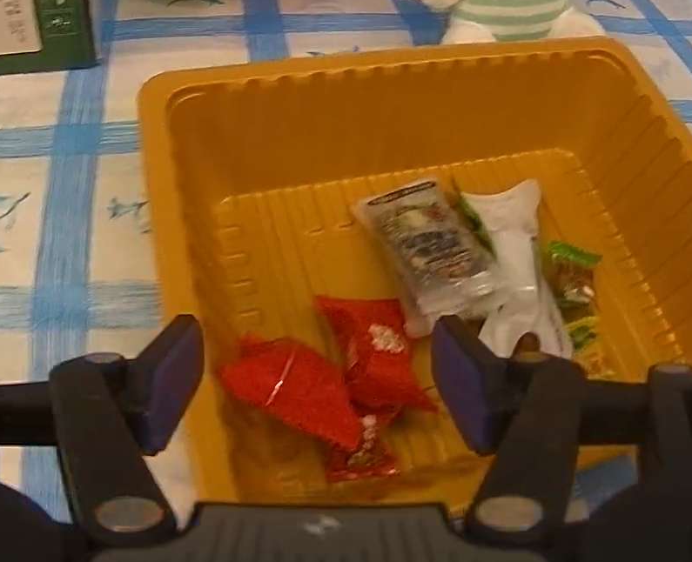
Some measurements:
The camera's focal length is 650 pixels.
From the point at (3, 304) to the tray @ (383, 74) it is 215 mm.
The depth of the point at (3, 304) is 278 mm.
The depth of the tray @ (383, 74) is 302 mm.
From where the picture was taken, the point at (245, 107) is about 292 mm away.
From where the picture was taken, the point at (107, 197) is about 322 mm away.
